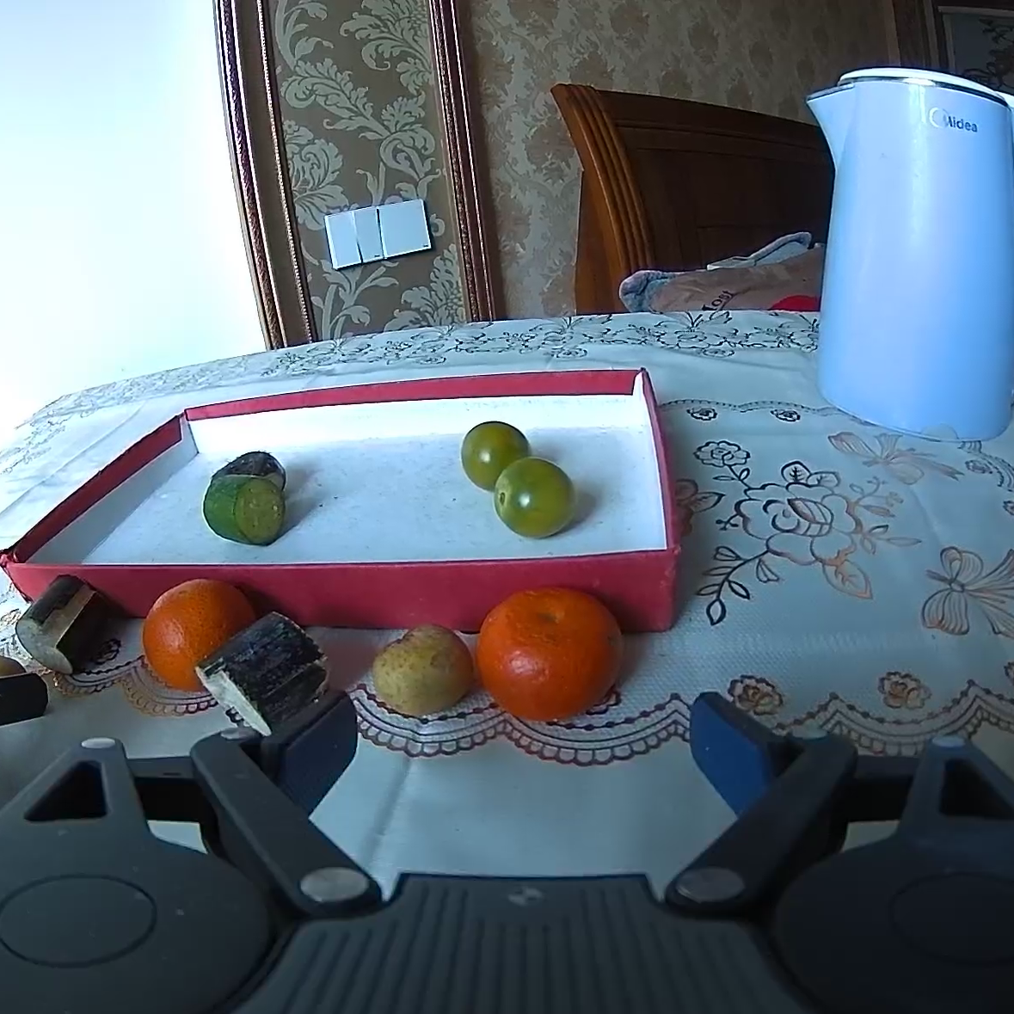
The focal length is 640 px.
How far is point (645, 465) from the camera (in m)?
0.325
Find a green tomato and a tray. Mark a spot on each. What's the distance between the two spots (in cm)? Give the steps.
Green tomato: pixel (534, 494), depth ≈ 26.1 cm
Tray: pixel (391, 541), depth ≈ 28.7 cm
Difference in the image plane ≈ 6.7 cm
Depth difference = 28.7 - 26.1 = 2.6 cm
Total distance = sqrt(difference in the image plane^2 + depth difference^2) = sqrt(6.7^2 + 2.6^2) = 7.2 cm
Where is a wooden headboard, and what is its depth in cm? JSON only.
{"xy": [682, 184], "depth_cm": 118.2}
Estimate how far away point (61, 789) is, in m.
0.066
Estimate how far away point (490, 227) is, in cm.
107.4
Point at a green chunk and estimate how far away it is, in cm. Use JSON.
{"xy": [242, 510], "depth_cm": 28.3}
